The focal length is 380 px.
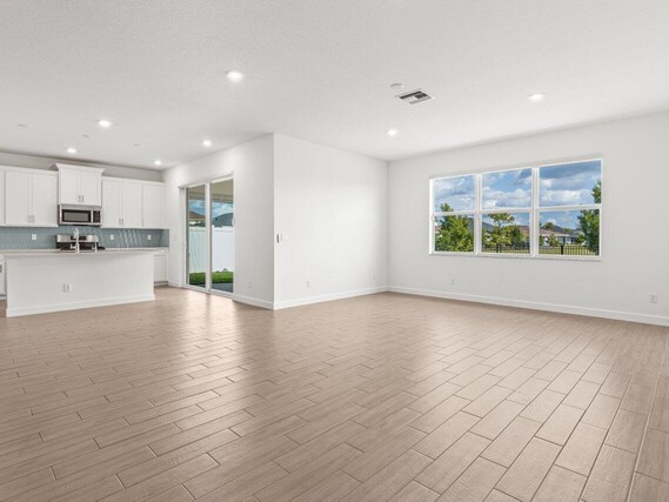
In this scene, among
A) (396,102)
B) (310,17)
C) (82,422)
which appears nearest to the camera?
(82,422)

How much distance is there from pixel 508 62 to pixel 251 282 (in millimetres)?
4800

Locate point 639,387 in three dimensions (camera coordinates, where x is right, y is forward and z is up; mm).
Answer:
(2346, 2953, -1051)

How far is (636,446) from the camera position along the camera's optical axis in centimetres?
212

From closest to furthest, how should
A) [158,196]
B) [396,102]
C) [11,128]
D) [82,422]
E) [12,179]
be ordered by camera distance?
[82,422] < [396,102] < [11,128] < [12,179] < [158,196]

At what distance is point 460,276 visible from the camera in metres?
7.06

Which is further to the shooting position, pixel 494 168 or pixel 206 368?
pixel 494 168

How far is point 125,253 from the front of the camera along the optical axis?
6.39 m

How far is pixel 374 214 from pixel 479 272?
92.7 inches

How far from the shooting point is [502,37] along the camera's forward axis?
124 inches

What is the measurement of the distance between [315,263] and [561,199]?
162 inches

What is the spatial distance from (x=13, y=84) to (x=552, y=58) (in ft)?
18.1

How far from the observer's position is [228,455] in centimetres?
198

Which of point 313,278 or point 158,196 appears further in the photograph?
point 158,196

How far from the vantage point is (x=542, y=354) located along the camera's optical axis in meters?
3.77

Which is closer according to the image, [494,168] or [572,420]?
[572,420]

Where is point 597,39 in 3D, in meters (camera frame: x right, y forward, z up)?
(2.20, 3.20, 1.77)

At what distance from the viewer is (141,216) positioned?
877 cm

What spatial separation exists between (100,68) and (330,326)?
379cm

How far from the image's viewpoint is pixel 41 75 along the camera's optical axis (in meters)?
3.85

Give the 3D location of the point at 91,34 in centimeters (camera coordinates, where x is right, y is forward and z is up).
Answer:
(-200, 309, 178)

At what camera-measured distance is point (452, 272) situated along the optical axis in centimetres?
716

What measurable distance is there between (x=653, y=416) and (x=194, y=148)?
7218 millimetres
